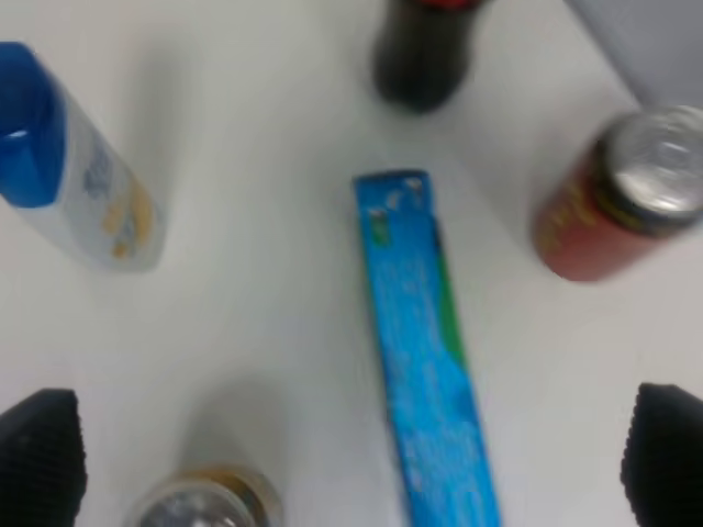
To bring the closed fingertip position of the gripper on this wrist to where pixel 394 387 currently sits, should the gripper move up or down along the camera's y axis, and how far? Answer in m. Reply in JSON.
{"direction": "down", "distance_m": 0.030}

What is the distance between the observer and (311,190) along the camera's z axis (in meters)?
0.406

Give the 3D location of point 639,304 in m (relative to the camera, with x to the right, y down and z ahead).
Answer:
(0.169, 0.021, 0.388)

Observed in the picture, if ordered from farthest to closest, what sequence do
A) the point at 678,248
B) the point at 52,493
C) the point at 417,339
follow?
1. the point at 678,248
2. the point at 417,339
3. the point at 52,493

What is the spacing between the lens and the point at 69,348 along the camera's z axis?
37.9 centimetres

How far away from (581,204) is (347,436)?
0.573 feet

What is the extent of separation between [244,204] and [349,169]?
6.9 centimetres

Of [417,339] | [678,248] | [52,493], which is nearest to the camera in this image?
[52,493]

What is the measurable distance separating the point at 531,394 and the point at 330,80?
0.230 metres

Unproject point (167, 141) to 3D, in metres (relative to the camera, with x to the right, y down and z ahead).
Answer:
(-0.113, -0.079, 0.414)

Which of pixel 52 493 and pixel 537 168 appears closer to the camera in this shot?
pixel 52 493

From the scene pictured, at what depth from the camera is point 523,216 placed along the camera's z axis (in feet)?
1.322

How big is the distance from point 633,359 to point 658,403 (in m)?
0.294

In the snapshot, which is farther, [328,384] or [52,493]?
[328,384]

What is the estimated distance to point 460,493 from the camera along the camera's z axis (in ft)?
1.068

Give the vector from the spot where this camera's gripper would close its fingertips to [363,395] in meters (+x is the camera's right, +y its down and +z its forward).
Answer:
(0.003, 0.041, 0.255)

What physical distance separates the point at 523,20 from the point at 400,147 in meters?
0.124

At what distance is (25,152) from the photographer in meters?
0.253

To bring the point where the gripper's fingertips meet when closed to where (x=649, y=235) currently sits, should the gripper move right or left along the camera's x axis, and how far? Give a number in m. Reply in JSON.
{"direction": "right", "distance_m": 0.125}

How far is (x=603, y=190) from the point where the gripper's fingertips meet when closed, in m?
0.210

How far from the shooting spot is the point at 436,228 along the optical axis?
1.189 feet

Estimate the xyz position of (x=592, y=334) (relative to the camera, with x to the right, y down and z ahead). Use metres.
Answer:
(0.140, 0.038, 0.383)

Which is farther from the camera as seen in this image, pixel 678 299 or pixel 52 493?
pixel 678 299

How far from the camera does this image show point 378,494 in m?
0.361

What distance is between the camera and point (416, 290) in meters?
0.350

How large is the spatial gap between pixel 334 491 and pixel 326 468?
0.50 inches

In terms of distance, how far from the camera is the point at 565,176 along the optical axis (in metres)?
0.411
